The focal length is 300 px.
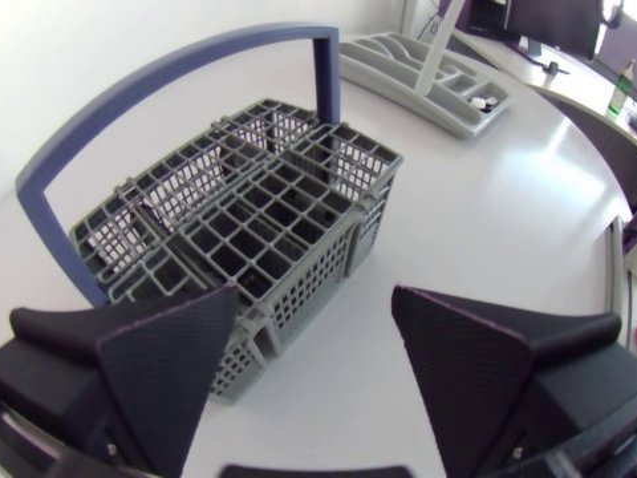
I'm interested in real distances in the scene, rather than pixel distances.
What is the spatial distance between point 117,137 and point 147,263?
0.43 m

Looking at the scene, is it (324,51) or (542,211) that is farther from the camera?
(542,211)

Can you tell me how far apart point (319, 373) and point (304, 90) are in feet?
1.57

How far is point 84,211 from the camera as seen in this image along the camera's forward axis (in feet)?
1.08

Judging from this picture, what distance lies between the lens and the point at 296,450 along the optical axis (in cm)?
19.6

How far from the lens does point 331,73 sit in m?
0.20

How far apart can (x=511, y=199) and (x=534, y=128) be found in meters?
0.30

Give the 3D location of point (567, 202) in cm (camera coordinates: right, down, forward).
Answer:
(40.9, -5.0, 36.7)

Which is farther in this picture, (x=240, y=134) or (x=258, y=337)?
(x=240, y=134)

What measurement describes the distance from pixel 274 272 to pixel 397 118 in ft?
1.31

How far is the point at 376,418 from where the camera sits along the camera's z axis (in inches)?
8.38

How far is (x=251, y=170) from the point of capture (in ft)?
0.65

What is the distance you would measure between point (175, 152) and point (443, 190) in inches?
12.49

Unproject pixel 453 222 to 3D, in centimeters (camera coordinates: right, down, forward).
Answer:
(16.2, -1.8, 33.6)

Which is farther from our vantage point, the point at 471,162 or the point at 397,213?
the point at 471,162

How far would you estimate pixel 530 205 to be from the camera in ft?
1.17

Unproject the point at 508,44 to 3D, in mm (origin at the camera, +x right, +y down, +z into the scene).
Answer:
(904, -887, 978)

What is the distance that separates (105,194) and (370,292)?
0.38 meters

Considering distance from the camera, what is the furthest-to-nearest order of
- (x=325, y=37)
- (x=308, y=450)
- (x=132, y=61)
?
(x=132, y=61), (x=308, y=450), (x=325, y=37)

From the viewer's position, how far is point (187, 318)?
0.228ft

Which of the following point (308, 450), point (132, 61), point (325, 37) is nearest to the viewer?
point (325, 37)

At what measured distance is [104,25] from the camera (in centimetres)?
34.6

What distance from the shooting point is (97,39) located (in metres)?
0.35
